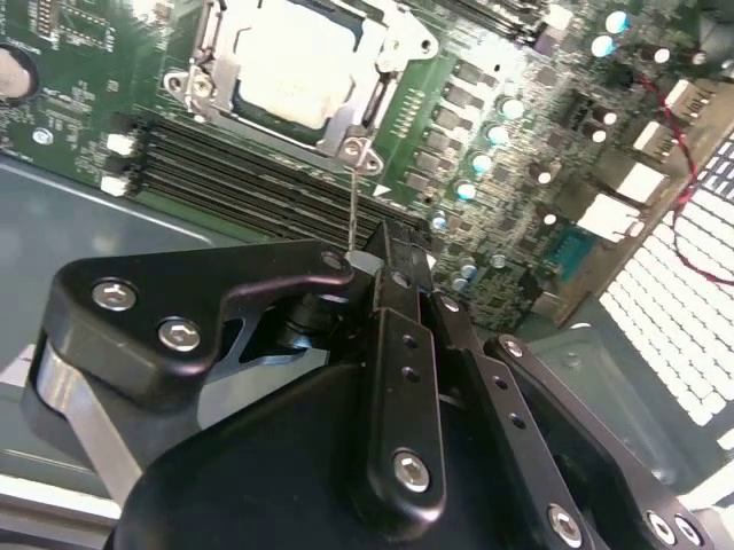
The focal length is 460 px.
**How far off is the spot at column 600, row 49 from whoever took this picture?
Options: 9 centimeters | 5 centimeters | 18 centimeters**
18 centimeters

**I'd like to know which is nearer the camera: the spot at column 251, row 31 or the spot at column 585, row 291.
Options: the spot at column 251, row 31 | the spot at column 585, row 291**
the spot at column 251, row 31

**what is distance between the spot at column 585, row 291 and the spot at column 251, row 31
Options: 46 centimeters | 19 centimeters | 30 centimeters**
19 centimeters

